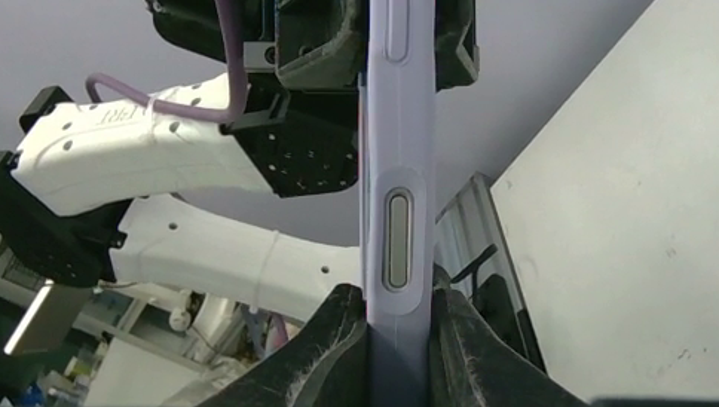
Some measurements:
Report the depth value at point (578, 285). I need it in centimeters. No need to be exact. 53
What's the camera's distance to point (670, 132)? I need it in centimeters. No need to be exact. 52
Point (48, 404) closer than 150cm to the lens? no
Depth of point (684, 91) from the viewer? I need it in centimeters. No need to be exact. 53
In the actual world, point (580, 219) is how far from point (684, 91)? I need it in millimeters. 141
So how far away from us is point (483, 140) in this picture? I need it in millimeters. 774
